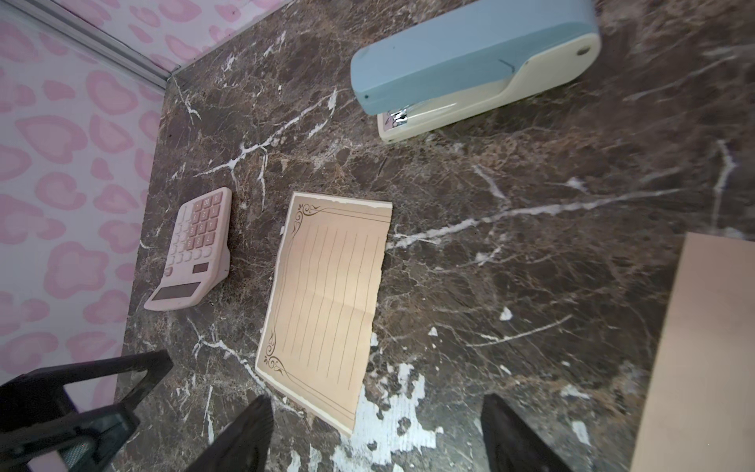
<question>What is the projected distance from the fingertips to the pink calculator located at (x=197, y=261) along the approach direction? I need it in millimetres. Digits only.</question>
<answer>219</answer>
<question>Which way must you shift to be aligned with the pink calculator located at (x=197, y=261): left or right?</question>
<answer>left</answer>
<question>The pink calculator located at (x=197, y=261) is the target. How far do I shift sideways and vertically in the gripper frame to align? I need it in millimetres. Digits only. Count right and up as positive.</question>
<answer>-215, -85</answer>
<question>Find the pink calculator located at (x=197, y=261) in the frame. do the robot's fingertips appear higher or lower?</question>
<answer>lower</answer>
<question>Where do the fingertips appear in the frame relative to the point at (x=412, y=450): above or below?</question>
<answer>above</answer>
